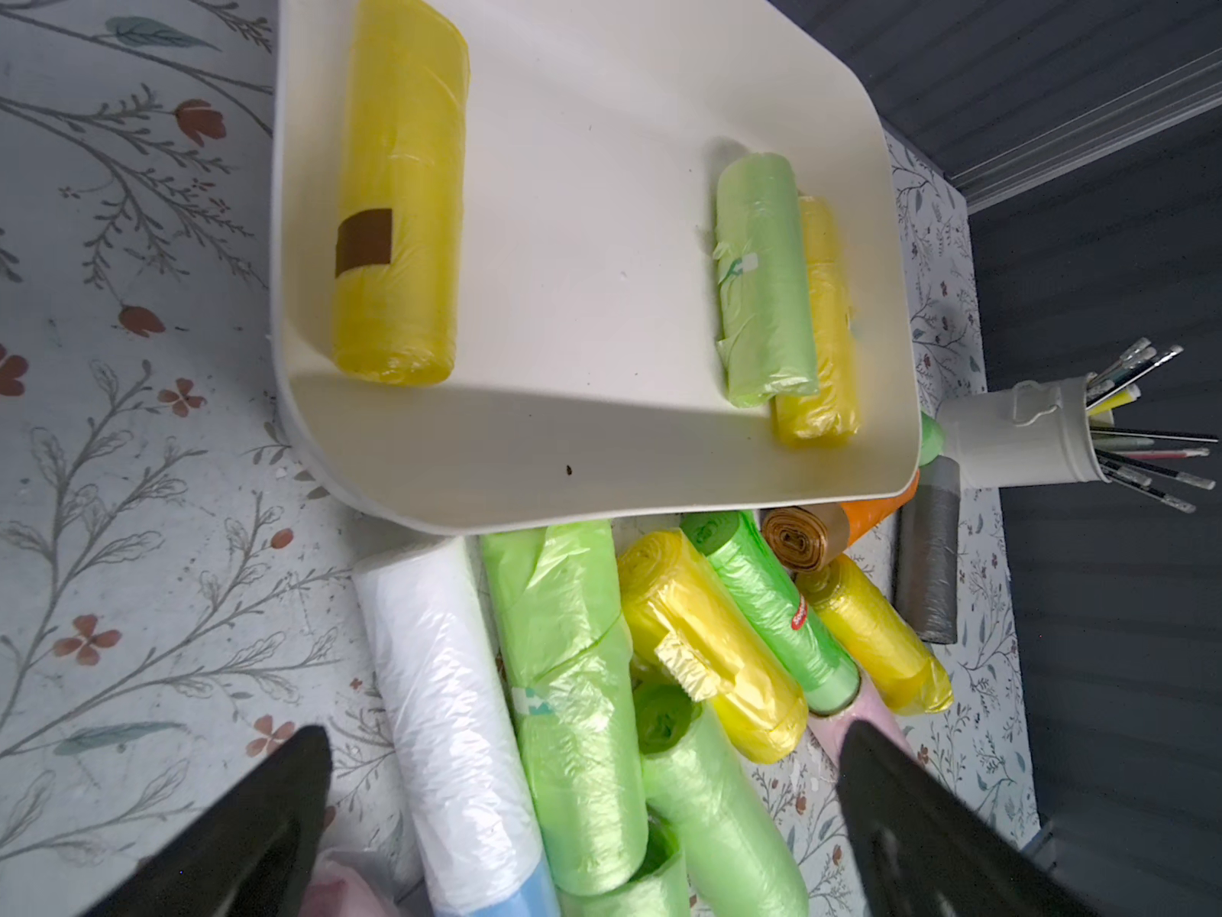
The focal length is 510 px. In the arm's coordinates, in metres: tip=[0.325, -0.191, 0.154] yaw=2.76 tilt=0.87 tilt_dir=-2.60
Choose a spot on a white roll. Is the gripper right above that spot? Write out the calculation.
White roll: at (456, 750)
Going straight down, the gripper lands at: (416, 666)
Offset right in the image ≈ 0.015 m
Offset up in the image ≈ -0.026 m
Image right, in the arm's axes = (cos(yaw), sin(yaw)) = (cos(2.76), sin(2.76)) = (-0.928, 0.372)
Image up, in the arm's axes = (-sin(yaw), cos(yaw)) = (-0.372, -0.928)
Move = offset right × image right + offset up × image up = 0.015 × (-0.928, 0.372) + (-0.026) × (-0.372, -0.928) = (-0.004, 0.030) m
Goal = tip + move = (0.325, -0.191) + (-0.004, 0.030) = (0.321, -0.161) m
Distance to move = √((-0.004)² + 0.030²) = 0.030 m
Lined up (within 0.02 m)? 0.030 ≥ 0.02, so no
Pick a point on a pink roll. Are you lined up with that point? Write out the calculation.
Pink roll: at (828, 727)
Going straight down, the gripper lands at: (416, 666)
Offset right in the image ≈ 0.264 m
Offset up in the image ≈ -0.063 m
Image right, in the arm's axes = (cos(yaw), sin(yaw)) = (cos(2.76), sin(2.76)) = (-0.928, 0.372)
Image up, in the arm's axes = (-sin(yaw), cos(yaw)) = (-0.372, -0.928)
Move = offset right × image right + offset up × image up = 0.264 × (-0.928, 0.372) + (-0.063) × (-0.372, -0.928) = (-0.222, 0.157) m
Goal = tip + move = (0.325, -0.191) + (-0.222, 0.157) = (0.103, -0.034) m
Distance to move = √((-0.222)² + 0.157²) = 0.272 m
Lined up (within 0.02 m)? 0.272 ≥ 0.02, so no
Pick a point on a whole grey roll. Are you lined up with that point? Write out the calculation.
Whole grey roll: at (925, 597)
Going straight down, the gripper lands at: (416, 666)
Offset right in the image ≈ 0.410 m
Offset up in the image ≈ 0.005 m
Image right, in the arm's axes = (cos(yaw), sin(yaw)) = (cos(2.76), sin(2.76)) = (-0.928, 0.372)
Image up, in the arm's axes = (-sin(yaw), cos(yaw)) = (-0.372, -0.928)
Move = offset right × image right + offset up × image up = 0.410 × (-0.928, 0.372) + 0.005 × (-0.372, -0.928) = (-0.382, 0.148) m
Goal = tip + move = (0.325, -0.191) + (-0.382, 0.148) = (-0.057, -0.043) m
Distance to move = √((-0.382)² + 0.148²) = 0.410 m
Lined up (within 0.02 m)? 0.410 ≥ 0.02, so no
